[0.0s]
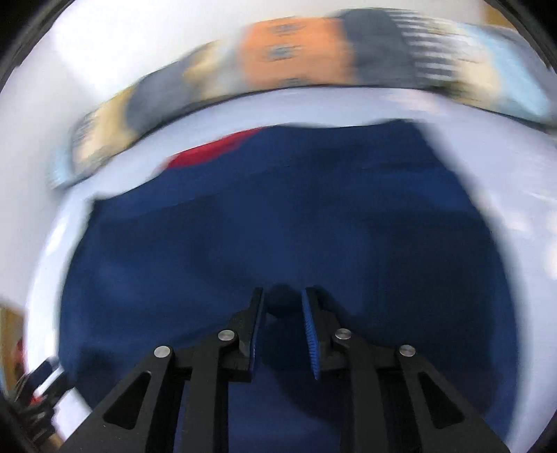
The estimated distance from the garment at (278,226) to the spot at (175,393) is 0.10 metres.
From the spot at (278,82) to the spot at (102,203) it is 0.33 metres.
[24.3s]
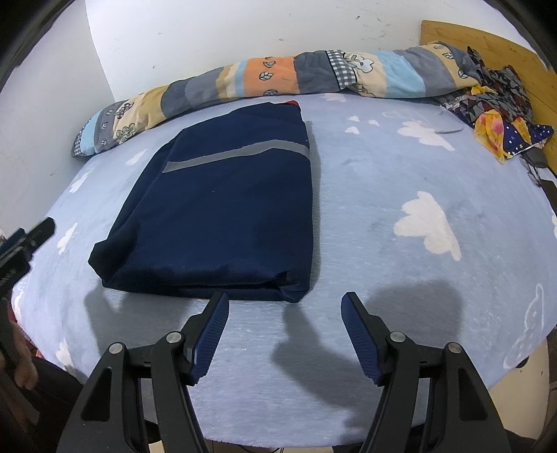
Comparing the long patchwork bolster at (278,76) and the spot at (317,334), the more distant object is the long patchwork bolster at (278,76).
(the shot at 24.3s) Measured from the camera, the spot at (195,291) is 0.19 metres away.
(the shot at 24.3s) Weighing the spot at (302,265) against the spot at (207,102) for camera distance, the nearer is the spot at (302,265).
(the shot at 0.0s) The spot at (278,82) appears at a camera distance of 0.27 metres.
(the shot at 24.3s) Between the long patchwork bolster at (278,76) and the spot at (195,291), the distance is 0.62 metres.
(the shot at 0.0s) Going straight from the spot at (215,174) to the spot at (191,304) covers 0.11 metres.
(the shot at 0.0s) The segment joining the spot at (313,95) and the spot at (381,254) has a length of 0.26 metres.
